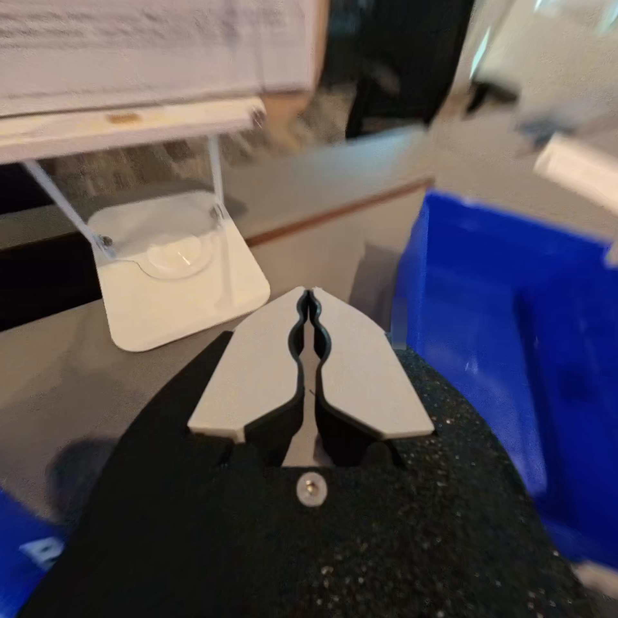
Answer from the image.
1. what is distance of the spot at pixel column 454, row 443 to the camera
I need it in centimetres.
Roughly 6.1 cm from the viewpoint.
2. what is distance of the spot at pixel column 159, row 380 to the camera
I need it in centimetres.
Roughly 24.5 cm from the viewpoint.
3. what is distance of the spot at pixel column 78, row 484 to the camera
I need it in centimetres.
Roughly 19.6 cm from the viewpoint.
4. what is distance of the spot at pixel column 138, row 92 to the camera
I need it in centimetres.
Roughly 17.8 cm from the viewpoint.
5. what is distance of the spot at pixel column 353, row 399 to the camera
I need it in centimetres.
Roughly 7.1 cm from the viewpoint.
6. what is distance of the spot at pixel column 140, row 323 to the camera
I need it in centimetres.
Roughly 26.8 cm from the viewpoint.
